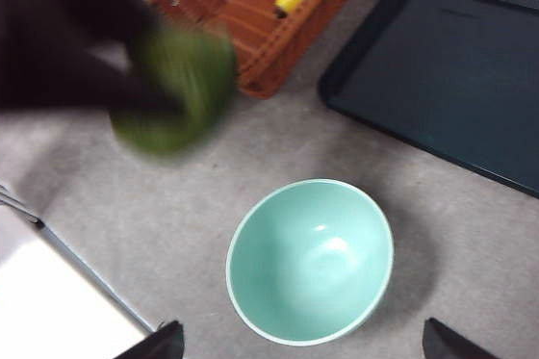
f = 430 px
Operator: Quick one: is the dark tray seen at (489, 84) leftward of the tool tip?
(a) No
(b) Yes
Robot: a
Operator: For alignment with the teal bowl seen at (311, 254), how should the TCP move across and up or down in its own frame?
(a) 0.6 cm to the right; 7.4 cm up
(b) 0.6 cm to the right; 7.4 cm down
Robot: b
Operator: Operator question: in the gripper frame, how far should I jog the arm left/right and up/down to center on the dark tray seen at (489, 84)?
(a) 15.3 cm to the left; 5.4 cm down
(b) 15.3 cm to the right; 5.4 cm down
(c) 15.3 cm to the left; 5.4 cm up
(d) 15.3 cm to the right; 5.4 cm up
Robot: d
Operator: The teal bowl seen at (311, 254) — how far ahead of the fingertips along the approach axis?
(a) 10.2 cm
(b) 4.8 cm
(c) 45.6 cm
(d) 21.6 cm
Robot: d
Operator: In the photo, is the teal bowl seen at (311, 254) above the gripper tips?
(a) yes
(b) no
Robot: a
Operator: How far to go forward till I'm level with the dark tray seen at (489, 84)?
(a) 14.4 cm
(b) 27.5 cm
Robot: b
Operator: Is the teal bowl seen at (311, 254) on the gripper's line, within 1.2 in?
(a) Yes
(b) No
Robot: b
